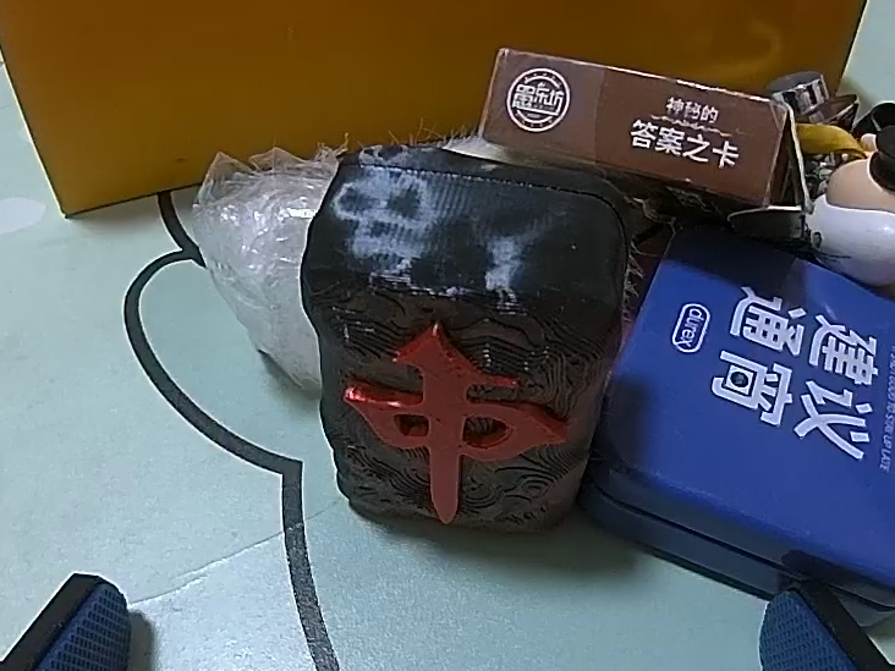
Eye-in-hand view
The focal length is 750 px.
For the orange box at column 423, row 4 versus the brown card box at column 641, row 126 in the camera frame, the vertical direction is up.
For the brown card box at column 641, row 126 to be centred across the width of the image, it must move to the left.
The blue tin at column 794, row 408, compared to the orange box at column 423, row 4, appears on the right side in the image.
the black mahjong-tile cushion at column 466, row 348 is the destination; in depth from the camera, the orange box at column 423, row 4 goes closer
